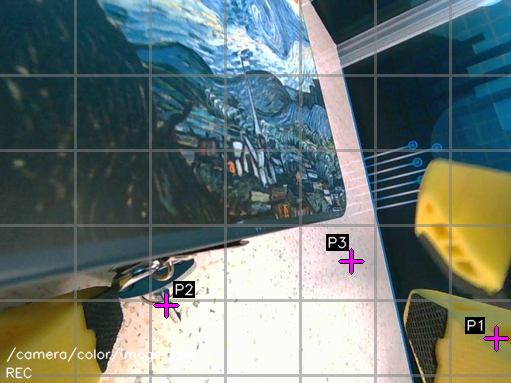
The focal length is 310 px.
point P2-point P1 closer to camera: point P1
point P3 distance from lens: 37.8 centimeters
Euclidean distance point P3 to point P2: 29.2 centimeters
